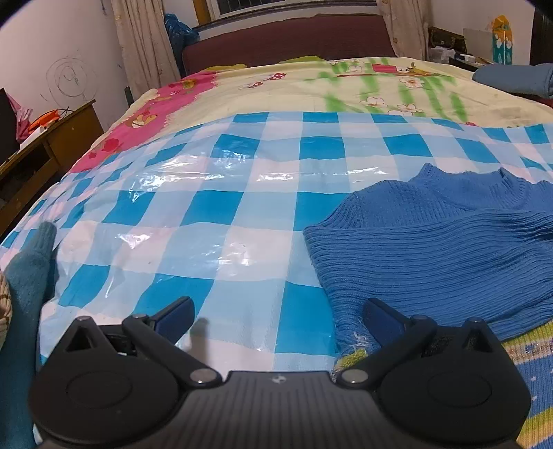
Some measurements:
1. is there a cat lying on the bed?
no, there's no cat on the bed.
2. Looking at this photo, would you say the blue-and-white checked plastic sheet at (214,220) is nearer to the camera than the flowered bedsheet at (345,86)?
Yes
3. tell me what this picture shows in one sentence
a black two-fingered gripper is over a bed covered with a blue-and-white checked sheet, with a folded blue cloth on the right and a flowered sheet toward the back.
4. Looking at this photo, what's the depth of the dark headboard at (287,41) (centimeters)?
141.8cm
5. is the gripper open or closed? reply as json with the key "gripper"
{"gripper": "open"}
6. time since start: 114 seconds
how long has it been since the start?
it's been 114 seconds since the start.
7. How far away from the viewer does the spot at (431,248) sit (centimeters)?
16.4cm
